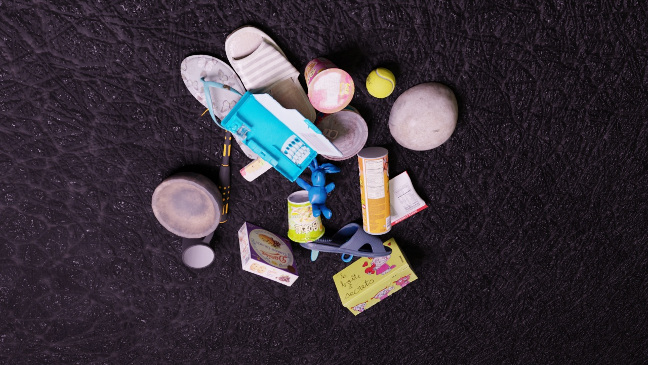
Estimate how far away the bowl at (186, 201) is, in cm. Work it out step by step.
Edge pixels: (151, 205), (222, 205)
True size ≈ 16.6 cm
Size in the image = 222 − 151 = 71 px
Focal length ≈ 460 px
Depth = focal length × true size ÷ size in the image = 460 × 16.6 ÷ 71 = 107.5 cm
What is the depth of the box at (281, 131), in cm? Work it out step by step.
Edge pixels: (246, 91), (326, 155)
True size ≈ 22.1 cm
Size in the image = √((326 − 246)² + (155 − 91)²) = 102 px
Depth = focal length × true size ÷ size in the image = 460 × 22.1 ÷ 102 = 99.7 cm
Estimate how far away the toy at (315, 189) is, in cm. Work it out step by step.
Edge pixels: (325, 163), (315, 217)
True size ≈ 13.4 cm
Size in the image = √((325 − 315)² + (217 − 163)²) = 55 px
Depth = focal length × true size ÷ size in the image = 460 × 13.4 ÷ 55 = 112.1 cm
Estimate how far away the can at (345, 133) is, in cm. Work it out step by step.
Edge pixels: (338, 111), (350, 158)
True size ≈ 11.4 cm
Size in the image = √((350 − 338)² + (158 − 111)²) = 49 px
Depth = focal length × true size ÷ size in the image = 460 × 11.4 ÷ 49 = 107.0 cm
